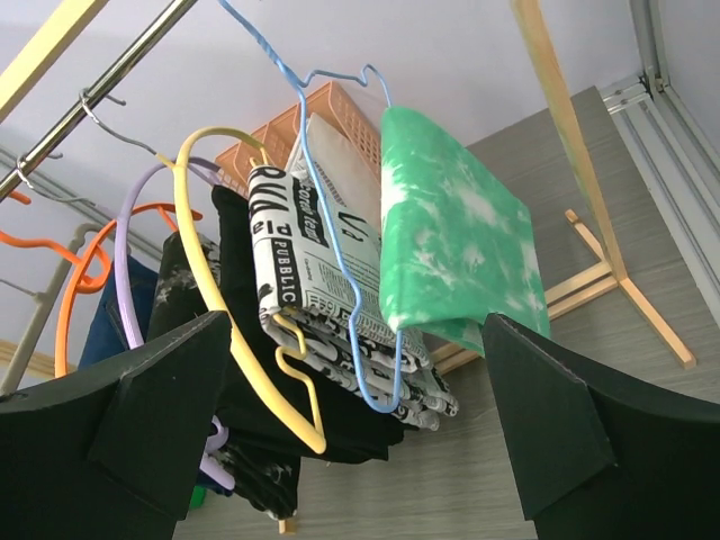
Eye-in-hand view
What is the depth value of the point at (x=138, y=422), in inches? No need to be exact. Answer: ~4 inches.
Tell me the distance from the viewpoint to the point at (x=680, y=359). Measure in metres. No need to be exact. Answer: ~0.50 metres.
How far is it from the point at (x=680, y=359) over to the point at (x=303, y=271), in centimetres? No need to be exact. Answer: ~44 centimetres.
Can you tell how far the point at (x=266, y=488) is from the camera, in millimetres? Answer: ~424 millimetres.
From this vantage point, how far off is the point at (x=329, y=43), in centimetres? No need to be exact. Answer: ~77 centimetres.
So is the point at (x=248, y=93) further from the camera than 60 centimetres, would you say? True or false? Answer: True.
